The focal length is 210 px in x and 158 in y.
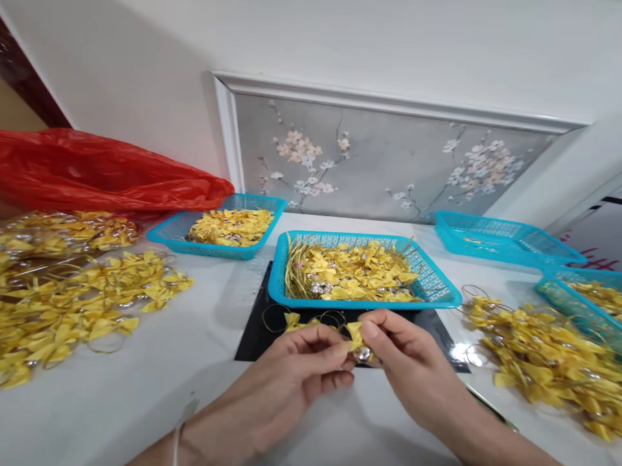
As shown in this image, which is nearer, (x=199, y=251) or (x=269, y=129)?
(x=199, y=251)

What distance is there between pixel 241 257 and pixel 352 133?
430 mm

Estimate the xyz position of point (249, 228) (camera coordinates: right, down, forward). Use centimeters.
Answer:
(-13.8, -1.3, 46.9)

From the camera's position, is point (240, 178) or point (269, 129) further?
point (240, 178)

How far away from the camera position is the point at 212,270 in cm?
38.1

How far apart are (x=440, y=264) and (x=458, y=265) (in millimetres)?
43

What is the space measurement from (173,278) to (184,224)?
0.19 meters

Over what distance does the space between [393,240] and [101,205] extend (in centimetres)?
52.0

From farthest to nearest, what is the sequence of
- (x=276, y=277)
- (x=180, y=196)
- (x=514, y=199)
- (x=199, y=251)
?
(x=514, y=199) → (x=180, y=196) → (x=199, y=251) → (x=276, y=277)

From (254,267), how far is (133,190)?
0.26 m

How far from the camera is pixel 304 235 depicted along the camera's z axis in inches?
16.59

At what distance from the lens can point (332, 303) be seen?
12.14 inches

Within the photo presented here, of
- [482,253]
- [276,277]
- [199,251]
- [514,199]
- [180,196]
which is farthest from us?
[514,199]

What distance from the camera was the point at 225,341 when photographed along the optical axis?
0.27 m

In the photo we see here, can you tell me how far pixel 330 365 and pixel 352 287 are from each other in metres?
0.17

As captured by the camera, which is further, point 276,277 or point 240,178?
point 240,178

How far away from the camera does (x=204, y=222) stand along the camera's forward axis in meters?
0.48

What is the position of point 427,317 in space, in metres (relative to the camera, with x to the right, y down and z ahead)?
(0.186, 0.179, 0.325)

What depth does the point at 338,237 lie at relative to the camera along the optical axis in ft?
1.40

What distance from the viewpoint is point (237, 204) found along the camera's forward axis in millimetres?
582

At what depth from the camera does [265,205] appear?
574mm

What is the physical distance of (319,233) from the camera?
0.42 meters

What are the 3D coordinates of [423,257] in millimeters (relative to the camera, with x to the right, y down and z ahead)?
(211, 60, 382)
